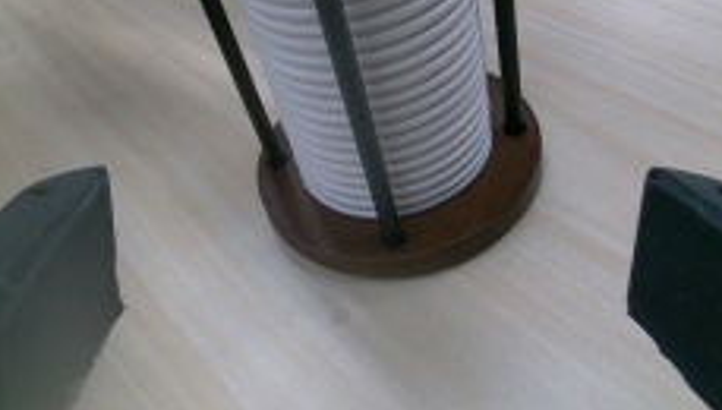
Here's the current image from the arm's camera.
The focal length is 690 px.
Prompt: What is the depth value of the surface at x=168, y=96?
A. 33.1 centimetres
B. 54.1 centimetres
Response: A

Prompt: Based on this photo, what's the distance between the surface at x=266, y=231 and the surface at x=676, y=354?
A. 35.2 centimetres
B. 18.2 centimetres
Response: B

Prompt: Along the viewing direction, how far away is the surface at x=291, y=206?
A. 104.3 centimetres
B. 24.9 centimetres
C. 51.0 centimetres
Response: B

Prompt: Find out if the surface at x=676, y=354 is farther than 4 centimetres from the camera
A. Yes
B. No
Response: A

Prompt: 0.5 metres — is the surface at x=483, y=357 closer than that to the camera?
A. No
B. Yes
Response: B

